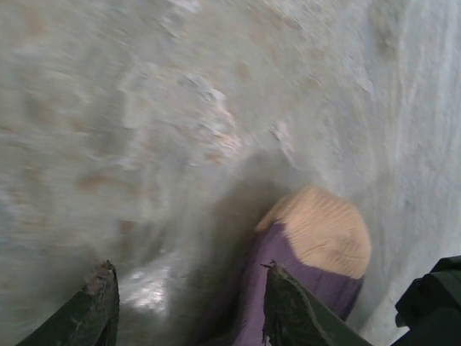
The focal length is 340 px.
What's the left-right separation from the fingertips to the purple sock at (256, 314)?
right by 23 millimeters
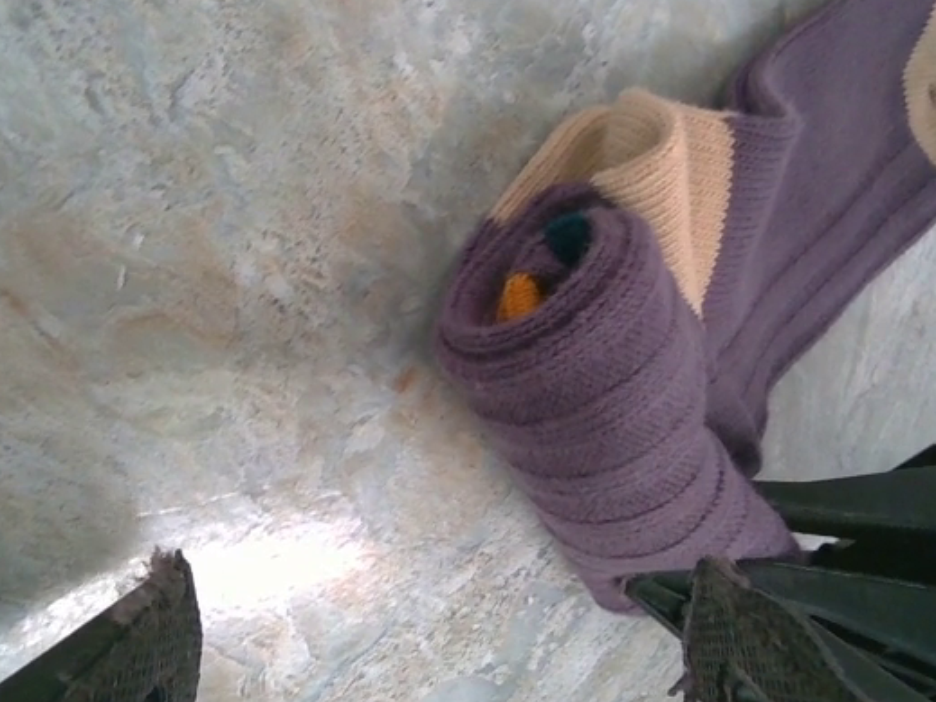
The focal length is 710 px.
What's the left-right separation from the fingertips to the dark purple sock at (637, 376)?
right by 30 millimeters
